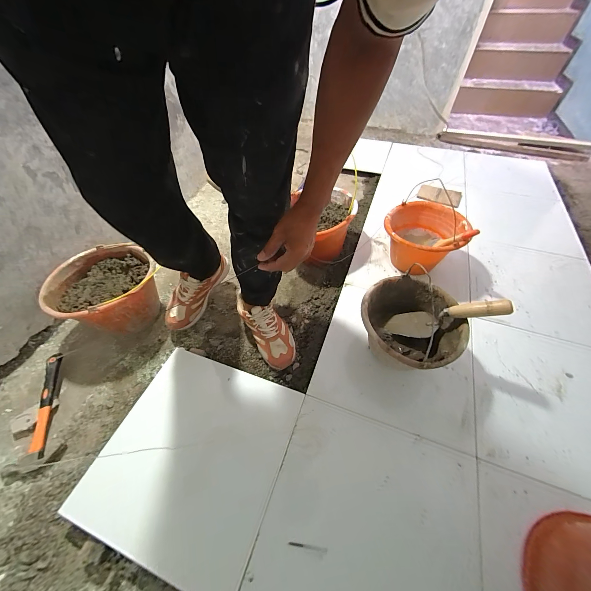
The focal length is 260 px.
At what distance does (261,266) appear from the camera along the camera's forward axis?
506mm

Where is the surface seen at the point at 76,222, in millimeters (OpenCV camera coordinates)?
(-700, -235, 838)

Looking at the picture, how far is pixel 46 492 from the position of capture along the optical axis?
0.611 metres

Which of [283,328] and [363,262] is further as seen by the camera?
[363,262]

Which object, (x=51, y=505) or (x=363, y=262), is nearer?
(x=51, y=505)

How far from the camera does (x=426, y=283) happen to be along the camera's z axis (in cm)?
71.5

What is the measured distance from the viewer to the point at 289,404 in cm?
66.6

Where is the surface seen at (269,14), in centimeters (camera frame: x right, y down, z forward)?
(-3.1, -34.0, 31.8)

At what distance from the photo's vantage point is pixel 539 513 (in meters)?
0.536

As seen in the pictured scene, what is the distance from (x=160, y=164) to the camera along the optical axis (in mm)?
449

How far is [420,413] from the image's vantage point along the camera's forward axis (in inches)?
25.43

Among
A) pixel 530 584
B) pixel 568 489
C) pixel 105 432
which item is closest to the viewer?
pixel 530 584

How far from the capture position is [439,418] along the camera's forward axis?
0.642 m

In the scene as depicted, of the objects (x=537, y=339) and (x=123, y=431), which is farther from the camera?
(x=537, y=339)

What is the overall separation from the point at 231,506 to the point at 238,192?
0.636m

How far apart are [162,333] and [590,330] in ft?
4.402

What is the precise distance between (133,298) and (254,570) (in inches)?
26.62

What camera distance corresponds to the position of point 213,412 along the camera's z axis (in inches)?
26.53

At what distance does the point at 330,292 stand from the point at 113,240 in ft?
2.720

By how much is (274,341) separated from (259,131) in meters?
0.519

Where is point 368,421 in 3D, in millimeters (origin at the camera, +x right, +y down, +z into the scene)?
(175, 304, 632)

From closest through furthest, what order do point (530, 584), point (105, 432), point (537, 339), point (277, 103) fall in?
point (277, 103) < point (530, 584) < point (105, 432) < point (537, 339)

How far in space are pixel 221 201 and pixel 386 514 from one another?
4.276 ft
